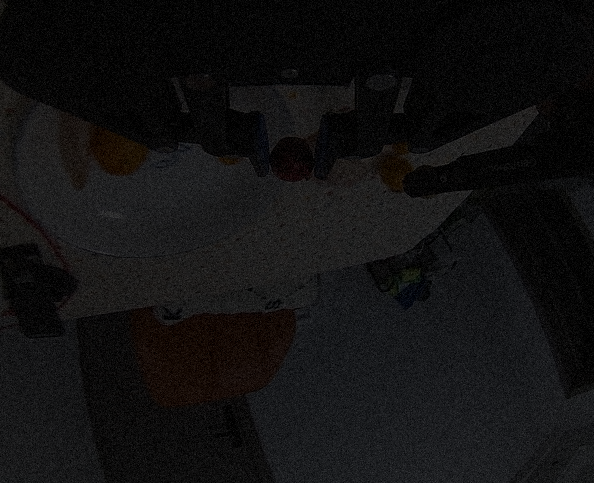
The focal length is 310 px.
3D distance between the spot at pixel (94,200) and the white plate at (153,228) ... 6.4cm
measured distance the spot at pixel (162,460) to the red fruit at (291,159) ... 170.7cm
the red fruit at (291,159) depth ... 12.8cm
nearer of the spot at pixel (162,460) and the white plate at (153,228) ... The white plate at (153,228)
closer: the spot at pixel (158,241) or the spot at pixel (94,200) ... The spot at pixel (94,200)
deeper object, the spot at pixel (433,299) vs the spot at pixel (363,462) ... The spot at pixel (433,299)
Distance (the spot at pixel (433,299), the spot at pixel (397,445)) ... 107.1cm
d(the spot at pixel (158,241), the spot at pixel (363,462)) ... 177.7cm
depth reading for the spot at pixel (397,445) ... 150.0cm
